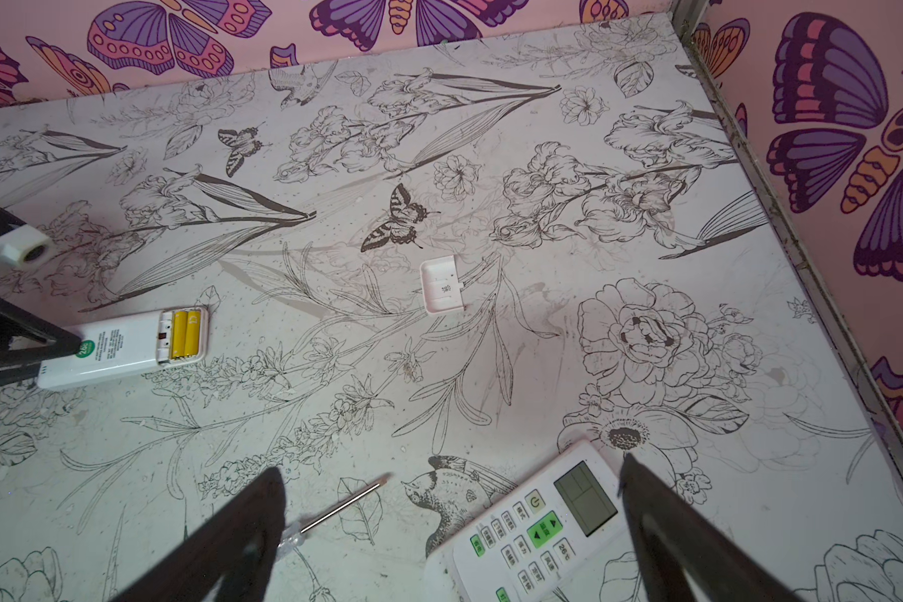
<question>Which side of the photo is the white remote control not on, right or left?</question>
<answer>right</answer>
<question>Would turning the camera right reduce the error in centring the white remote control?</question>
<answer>no</answer>
